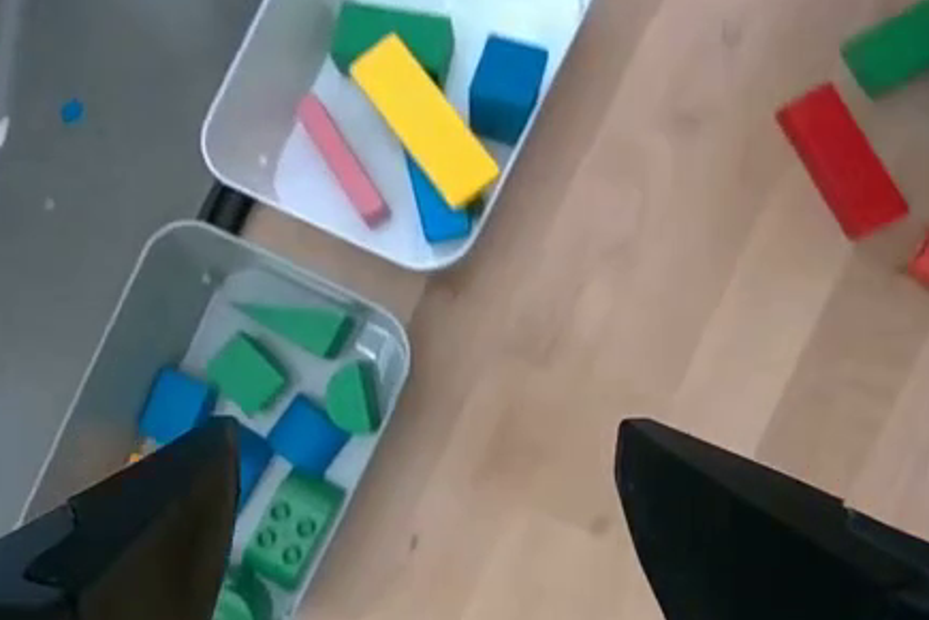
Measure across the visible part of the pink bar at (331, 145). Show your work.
Physical span ~ 7.7 cm
Edges: (303, 99), (380, 222)
Span in pixels = sqrt((380 - 303)**2 + (222 - 99)**2) = 145 px
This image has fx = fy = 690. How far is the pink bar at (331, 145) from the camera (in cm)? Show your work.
Distance = focal length * physical span / span in pixels = 690 * 7.7 / 145 = 36.6 cm
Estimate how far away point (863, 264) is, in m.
0.344
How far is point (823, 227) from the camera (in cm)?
34.9
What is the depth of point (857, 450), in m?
0.340
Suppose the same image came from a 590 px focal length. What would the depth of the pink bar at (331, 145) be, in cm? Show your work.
Distance = focal length * physical span / span in pixels = 590 * 7.7 / 145 = 31.3 cm
